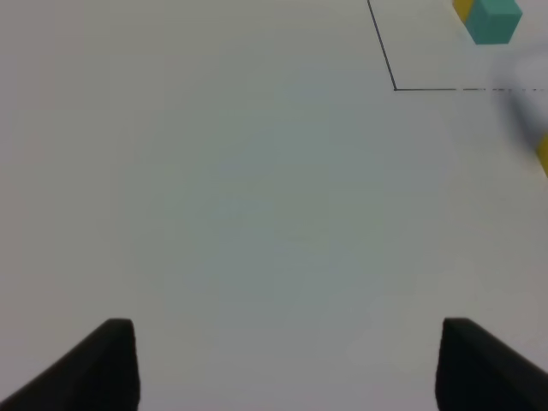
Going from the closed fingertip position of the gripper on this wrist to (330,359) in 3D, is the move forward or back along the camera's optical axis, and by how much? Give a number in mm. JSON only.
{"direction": "forward", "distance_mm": 183}

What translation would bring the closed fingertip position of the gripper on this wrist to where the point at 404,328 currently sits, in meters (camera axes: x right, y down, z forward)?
(0.074, 0.044, 0.198)

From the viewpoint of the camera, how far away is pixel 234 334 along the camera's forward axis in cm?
31.3

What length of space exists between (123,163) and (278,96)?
0.14 meters

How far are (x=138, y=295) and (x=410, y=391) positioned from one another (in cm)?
25.3

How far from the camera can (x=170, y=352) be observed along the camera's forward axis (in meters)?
0.11

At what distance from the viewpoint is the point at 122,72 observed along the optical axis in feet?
1.51

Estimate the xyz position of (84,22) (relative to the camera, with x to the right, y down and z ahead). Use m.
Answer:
(-0.185, -0.177, 0.500)

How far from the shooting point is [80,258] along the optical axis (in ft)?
1.11

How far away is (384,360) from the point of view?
30.6 cm

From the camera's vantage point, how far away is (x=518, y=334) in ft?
1.06

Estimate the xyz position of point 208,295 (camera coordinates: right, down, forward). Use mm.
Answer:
(-44, 55, 328)

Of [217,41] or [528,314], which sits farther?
[217,41]

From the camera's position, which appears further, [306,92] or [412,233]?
[306,92]

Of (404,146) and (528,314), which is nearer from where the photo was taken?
(528,314)

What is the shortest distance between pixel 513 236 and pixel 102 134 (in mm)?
317

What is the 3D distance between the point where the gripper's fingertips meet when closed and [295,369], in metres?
0.19

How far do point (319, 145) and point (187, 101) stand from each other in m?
0.12

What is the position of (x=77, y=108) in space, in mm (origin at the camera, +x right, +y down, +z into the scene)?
(-164, -82, 428)

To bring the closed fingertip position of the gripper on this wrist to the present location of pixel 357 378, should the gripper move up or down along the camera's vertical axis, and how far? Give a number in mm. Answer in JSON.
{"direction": "down", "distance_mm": 68}

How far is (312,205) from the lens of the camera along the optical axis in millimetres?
378

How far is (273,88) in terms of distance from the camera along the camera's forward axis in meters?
0.46

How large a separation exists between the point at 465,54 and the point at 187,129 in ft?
0.92

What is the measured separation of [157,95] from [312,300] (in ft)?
0.75

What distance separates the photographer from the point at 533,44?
518mm
